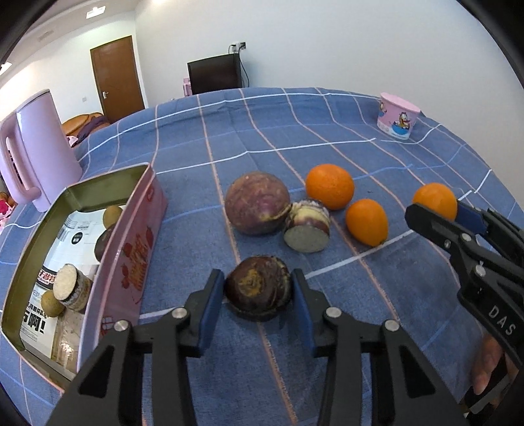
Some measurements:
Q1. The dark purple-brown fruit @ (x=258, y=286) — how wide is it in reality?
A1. Best guess: 3.8 centimetres.

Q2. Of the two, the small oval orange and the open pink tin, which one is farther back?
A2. The small oval orange, it's more distant.

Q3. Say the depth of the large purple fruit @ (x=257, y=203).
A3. About 13.3 centimetres from the camera.

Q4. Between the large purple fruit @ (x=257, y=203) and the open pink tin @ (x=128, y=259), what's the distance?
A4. Somewhere around 9.7 centimetres.

